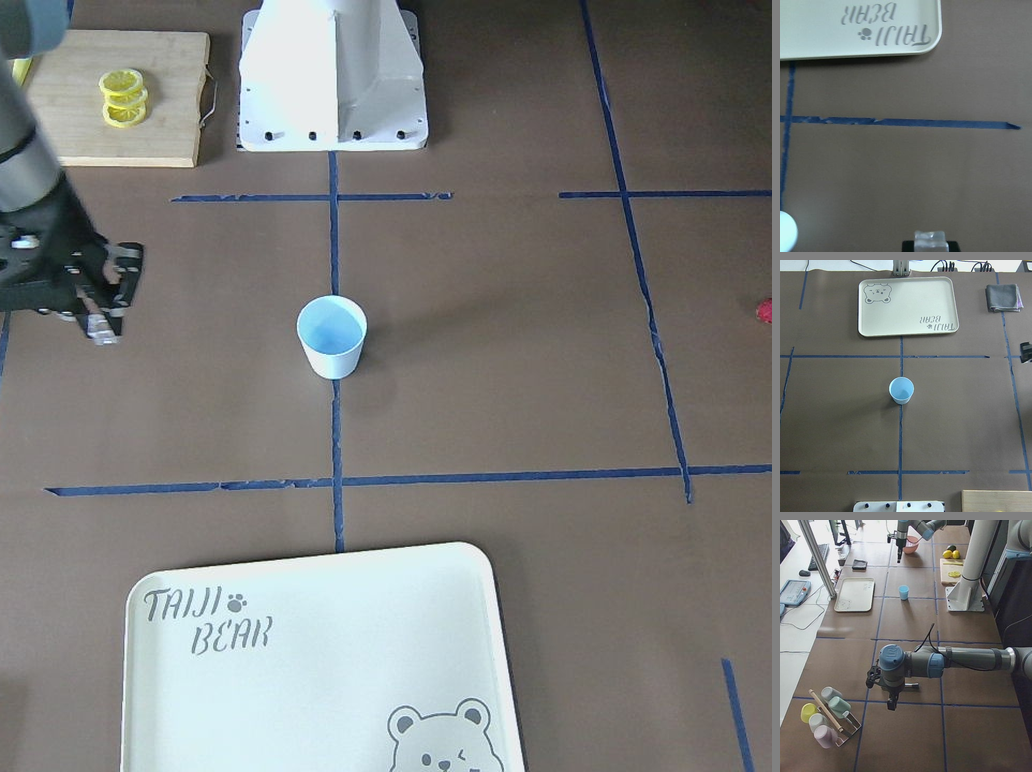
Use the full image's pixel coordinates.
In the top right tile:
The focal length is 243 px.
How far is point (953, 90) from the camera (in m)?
0.33
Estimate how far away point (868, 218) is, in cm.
32.0
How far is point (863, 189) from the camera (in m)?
0.33
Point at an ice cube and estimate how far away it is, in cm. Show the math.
Location: (930, 239)
Opposite edges: (914, 241), (946, 241)
Size in pixels = 946 - 914 = 32 px
Real size ~ 2.1 cm
Distance from the camera = focal length * real size / size in pixels = 243 * 2.1 / 32 = 15.9 cm
